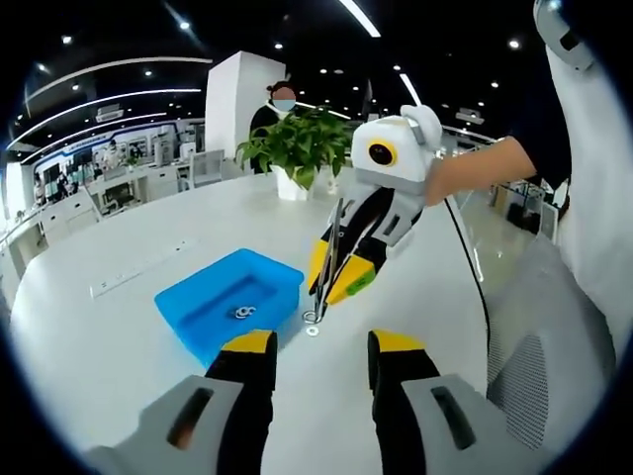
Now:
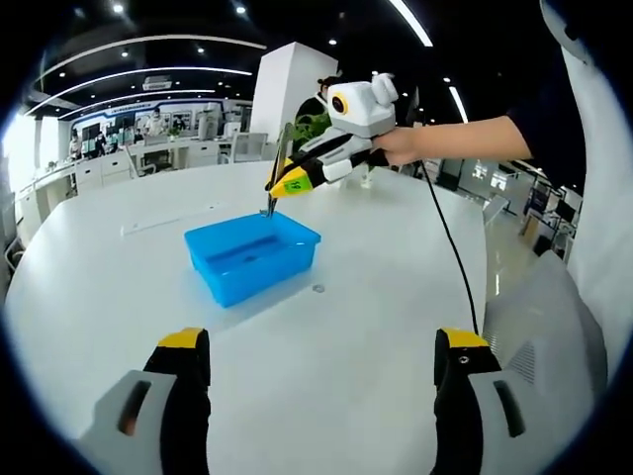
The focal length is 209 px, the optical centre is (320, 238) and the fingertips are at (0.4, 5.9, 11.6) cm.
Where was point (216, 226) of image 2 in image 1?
[187, 281]
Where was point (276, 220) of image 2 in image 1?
[250, 259]
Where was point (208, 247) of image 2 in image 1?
[182, 308]
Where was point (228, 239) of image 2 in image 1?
[203, 293]
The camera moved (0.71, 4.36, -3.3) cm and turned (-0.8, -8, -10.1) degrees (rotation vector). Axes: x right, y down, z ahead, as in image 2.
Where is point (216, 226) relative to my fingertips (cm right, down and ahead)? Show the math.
Match in image 1: (187, 281)
Lens distortion: too large to triangulate
Depth ≈ 28.6 cm
Right of the camera ≈ -15.7 cm
Down from the camera ≈ -1.8 cm
From the fingertips = (right, down, depth) - fingertips = (-15.7, -1.8, 28.6) - (0.4, 5.9, 11.6) = (-16.1, -7.7, 17.0) cm
Between the fingers? no
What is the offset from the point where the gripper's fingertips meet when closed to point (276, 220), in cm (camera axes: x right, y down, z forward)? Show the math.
Match in image 1: (250, 259)
Lens distortion: small
Corrected for the turn = (250, 259) rotated by (0.8, 8, 10.1) degrees = (279, 246)
Shift in y = 246 - 220 = 26 px
Pixels from centre = 246 - 238 = 8 px
Depth = (focal length × move down - pixels from centre × move ahead) / shift = (209 × 4.36 - 8 × (-3.3)) / 26 = (911.24 - (-26.4)) / 26 = 937.64 / 26 = 36.1 cm
Right of the camera ≈ -7.8 cm
Down from the camera ≈ -3.2 cm
From the fingertips = (right, down, depth) - fingertips = (-7.8, -3.2, 36.1) - (0.4, 5.9, 11.6) = (-8.2, -9.1, 24.5) cm
Between the fingers? no
